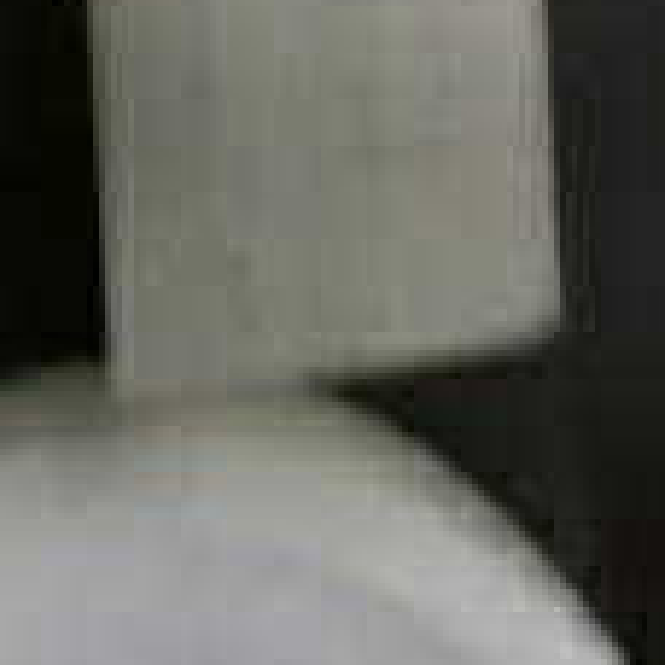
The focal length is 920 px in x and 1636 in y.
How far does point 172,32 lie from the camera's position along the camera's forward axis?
73mm

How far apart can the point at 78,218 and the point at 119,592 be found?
2.6 cm

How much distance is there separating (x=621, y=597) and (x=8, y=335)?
8.2cm

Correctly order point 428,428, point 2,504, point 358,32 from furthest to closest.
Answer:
point 428,428, point 2,504, point 358,32

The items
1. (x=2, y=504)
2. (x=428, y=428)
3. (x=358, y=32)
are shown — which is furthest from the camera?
(x=428, y=428)

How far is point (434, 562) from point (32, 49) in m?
0.058

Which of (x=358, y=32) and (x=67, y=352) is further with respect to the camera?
(x=67, y=352)

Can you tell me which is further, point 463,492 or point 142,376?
point 463,492

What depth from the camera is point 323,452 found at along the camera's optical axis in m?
0.102

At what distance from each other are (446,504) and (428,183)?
0.169 feet

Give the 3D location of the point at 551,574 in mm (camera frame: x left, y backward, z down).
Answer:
(-29, -126, 18)

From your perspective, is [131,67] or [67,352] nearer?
[131,67]

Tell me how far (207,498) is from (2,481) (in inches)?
1.00

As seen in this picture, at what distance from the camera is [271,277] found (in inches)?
2.93

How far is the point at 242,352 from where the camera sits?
7.5 centimetres

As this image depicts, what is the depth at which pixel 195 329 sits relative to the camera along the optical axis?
0.076m

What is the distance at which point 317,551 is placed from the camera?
114 mm

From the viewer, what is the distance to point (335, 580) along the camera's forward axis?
0.376 feet

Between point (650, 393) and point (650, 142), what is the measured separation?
0.061 feet

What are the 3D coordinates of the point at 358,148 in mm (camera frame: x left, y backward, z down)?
(-2, -74, -8)

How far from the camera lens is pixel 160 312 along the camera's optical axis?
0.256ft

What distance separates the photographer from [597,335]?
0.124 metres

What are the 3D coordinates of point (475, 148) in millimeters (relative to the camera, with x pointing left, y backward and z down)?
(-12, -77, -8)
